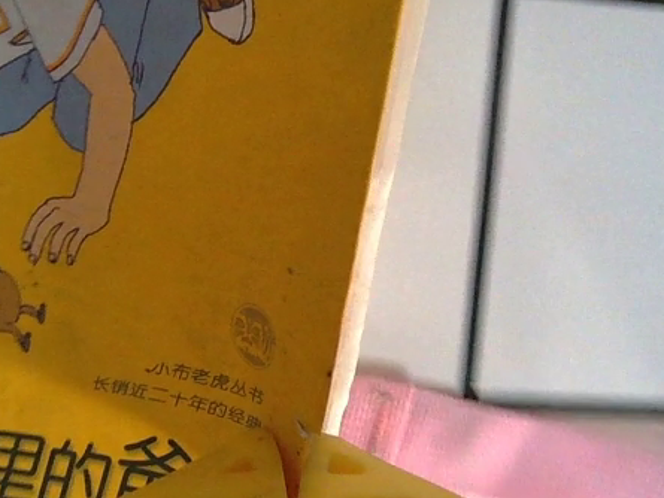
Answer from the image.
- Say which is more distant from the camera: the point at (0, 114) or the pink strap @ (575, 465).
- The pink strap @ (575, 465).
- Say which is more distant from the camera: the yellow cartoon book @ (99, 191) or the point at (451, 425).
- The point at (451, 425).
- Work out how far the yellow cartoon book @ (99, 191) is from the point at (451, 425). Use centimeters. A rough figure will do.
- 10 centimeters.
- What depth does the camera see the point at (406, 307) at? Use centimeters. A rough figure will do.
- 14 centimeters.
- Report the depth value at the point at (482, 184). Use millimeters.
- 144 millimeters.
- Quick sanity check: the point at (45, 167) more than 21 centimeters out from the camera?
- No.
